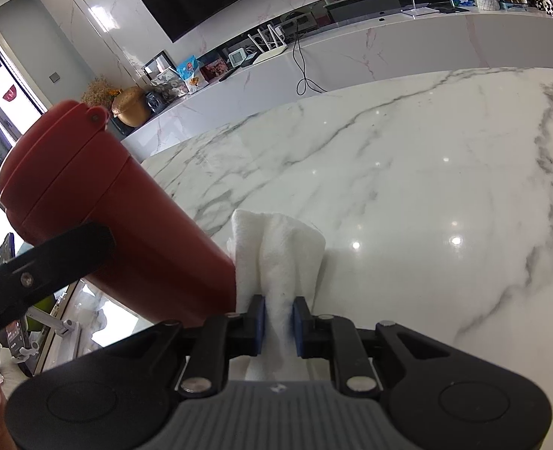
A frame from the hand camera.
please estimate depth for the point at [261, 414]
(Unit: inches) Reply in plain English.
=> Its depth is about 1.8 inches.
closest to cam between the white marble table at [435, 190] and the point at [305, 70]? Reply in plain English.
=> The white marble table at [435, 190], by the look of it.
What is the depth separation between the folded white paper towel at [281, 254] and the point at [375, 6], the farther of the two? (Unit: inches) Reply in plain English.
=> It's 37.4 inches farther away.
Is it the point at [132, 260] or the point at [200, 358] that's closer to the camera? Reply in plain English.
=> Pretty sure it's the point at [200, 358].
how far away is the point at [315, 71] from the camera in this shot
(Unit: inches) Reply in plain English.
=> Approximately 50.4 inches.
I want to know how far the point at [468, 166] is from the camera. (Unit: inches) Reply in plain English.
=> About 7.3 inches from the camera.
